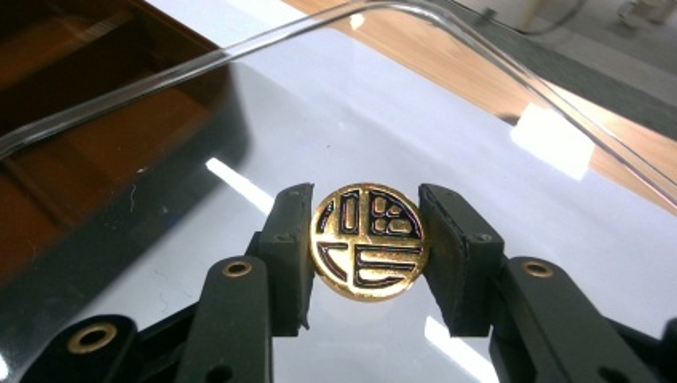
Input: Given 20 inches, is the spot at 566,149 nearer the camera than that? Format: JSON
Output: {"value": true}
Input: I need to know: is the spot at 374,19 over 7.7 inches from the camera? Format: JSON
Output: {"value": true}
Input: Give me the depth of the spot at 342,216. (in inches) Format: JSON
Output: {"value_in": 3.7}
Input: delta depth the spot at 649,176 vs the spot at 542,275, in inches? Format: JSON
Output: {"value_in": 7.4}
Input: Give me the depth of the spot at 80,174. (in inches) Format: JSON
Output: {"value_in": 9.6}
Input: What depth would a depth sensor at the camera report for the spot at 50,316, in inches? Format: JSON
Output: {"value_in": 7.0}
